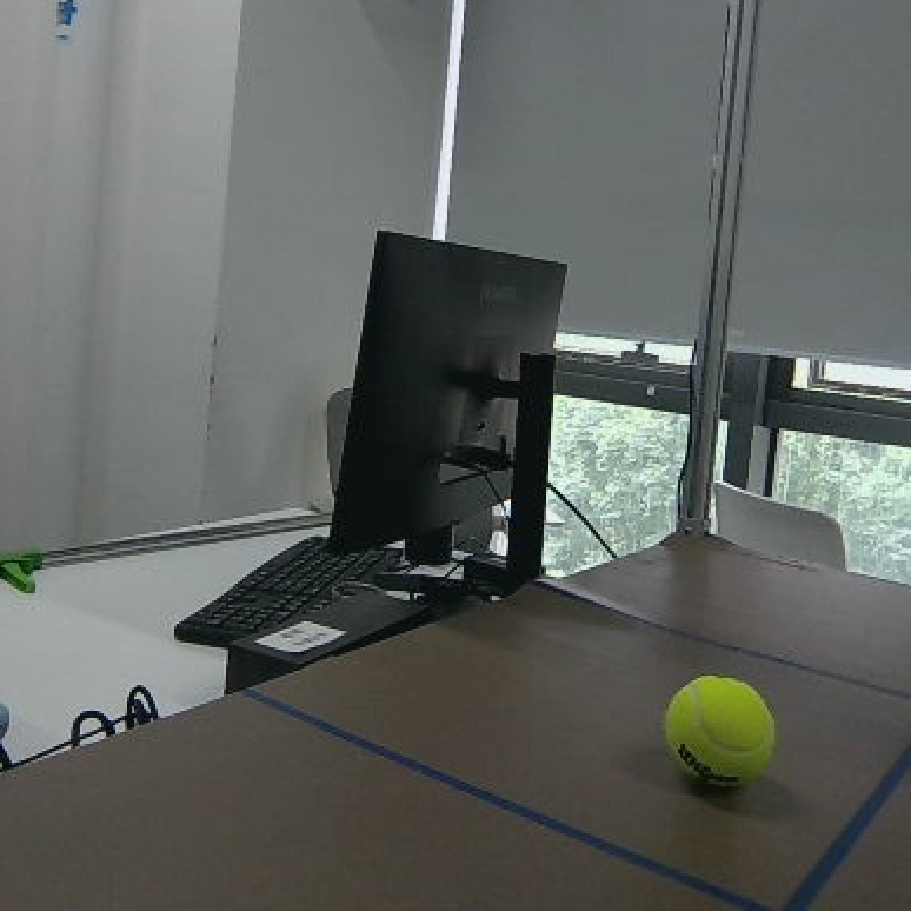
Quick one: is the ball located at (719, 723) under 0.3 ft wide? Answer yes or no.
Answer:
yes
